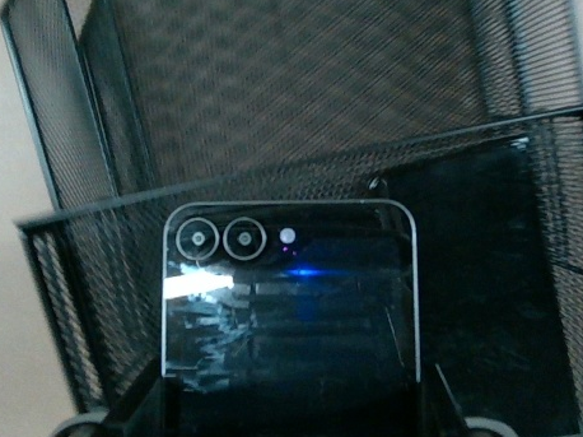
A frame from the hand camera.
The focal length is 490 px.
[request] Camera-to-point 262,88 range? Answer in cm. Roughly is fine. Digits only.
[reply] 33
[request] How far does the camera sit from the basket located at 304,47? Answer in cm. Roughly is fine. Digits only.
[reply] 33
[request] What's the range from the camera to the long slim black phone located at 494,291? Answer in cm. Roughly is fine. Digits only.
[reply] 21
